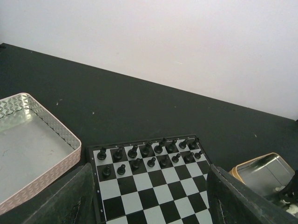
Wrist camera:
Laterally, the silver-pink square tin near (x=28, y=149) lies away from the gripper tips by 22.6 centimeters to the left.
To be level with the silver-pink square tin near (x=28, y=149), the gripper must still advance 19.5 centimeters.
